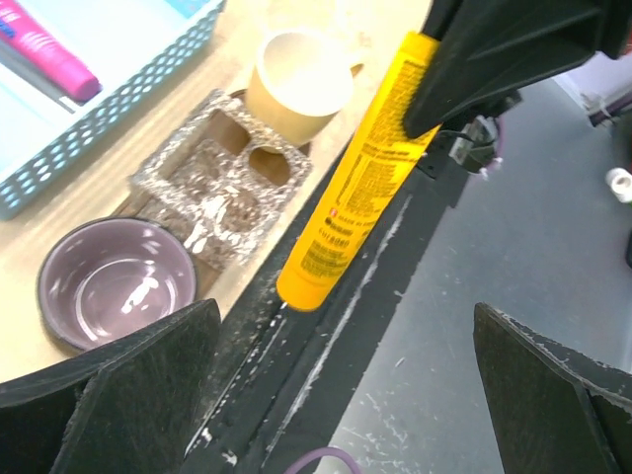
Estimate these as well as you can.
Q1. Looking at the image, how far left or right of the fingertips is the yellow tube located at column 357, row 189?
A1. 0.4 centimeters right

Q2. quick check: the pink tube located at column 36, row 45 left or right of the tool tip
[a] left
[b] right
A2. [a] left

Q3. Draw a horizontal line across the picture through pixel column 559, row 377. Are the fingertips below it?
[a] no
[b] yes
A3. [a] no

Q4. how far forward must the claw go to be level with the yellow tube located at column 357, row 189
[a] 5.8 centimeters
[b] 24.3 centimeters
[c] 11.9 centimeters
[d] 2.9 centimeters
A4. [a] 5.8 centimeters

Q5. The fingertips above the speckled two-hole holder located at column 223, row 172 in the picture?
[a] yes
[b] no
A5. [b] no

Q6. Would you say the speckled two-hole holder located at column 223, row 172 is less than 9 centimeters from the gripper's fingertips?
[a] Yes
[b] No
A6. [b] No

